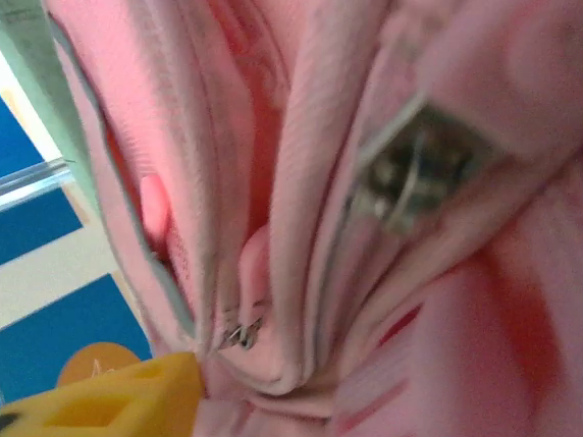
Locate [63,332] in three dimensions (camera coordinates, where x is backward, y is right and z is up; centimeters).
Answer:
(-75.9, -43.2, -21.7)

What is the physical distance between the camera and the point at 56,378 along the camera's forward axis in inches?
29.00

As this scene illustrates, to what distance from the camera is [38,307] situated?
759 mm

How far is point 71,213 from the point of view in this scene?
32.12 inches

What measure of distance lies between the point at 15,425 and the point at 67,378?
81.9 cm

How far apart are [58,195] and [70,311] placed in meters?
0.236

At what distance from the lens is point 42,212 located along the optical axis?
0.802 meters

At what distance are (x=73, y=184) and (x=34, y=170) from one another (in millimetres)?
73

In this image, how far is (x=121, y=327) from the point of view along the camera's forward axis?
0.787 meters

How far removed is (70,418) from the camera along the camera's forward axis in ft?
0.214

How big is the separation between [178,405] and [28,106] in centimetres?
70.8

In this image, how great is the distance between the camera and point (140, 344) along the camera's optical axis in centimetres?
78.8

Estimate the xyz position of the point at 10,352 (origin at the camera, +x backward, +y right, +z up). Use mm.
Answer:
(-728, -511, -245)

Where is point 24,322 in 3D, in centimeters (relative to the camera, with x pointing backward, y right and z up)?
(-74.7, -49.7, -19.4)

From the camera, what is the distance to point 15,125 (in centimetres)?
65.5

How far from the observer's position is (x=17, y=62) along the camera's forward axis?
0.346m
